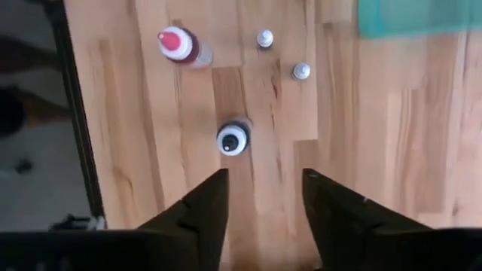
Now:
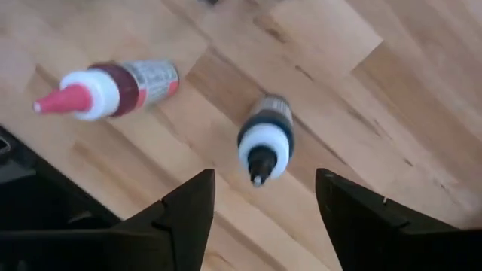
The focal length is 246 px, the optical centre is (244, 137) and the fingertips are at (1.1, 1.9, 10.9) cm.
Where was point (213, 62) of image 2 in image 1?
[234, 75]
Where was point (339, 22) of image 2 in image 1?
[307, 112]
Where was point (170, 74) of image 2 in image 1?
[208, 60]
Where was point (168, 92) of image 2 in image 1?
[199, 68]
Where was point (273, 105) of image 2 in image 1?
[248, 125]
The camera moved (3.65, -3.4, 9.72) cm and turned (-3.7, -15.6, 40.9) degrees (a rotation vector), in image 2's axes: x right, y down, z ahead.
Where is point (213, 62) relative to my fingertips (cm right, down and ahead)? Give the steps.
In image 1: (234, 75)
Lens distortion: small
Without the rotation = (234, 75) rotated by (3.7, 15.6, -40.9) degrees = (252, 58)
Disparity in x = 252 − 213 = 39 px
Pixels from centre = 252 − 244 = 8 px
Depth = (focal length × move right − pixels from centre × move ahead) ÷ disparity = (246 × 3.65 − 8 × 9.72) ÷ 39 = (897.9 − 77.76) ÷ 39 = 820.14 ÷ 39 = 21.0 cm
Right of the camera = (x − centre x) × depth ÷ focal length = (213 − 244) × 21.0 ÷ 246 = -2.6 cm
Down from the camera = (y − centre y) × depth ÷ focal length = (62 − 137) × 21.0 ÷ 246 = -6.4 cm
Offset = (right, down, depth) − fingertips = (-2.6, -6.4, 21.0) − (1.1, 1.9, 10.9) = (-3.7, -8.3, 10.1) cm
Between the fingers? no
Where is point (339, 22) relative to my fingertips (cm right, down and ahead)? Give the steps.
In image 1: (307, 112)
Lens distortion: small
Without the rotation = (307, 112) rotated by (3.7, 15.6, -40.9) degrees = (338, 30)
Disparity in y = 30 − 22 = 8 px, too small to triangulate
Estimated depth ≈ 18.6 cm
Right of the camera = (x − centre x) × depth ÷ focal length = (339 − 244) × 18.6 ÷ 246 = 7.2 cm
Down from the camera = (y − centre y) × depth ÷ focal length = (22 − 137) × 18.6 ÷ 246 = -8.7 cm
Offset = (right, down, depth) − fingertips = (7.2, -8.7, 18.6) − (1.1, 1.9, 10.9) = (6.1, -10.6, 7.7) cm
Between the fingers? no
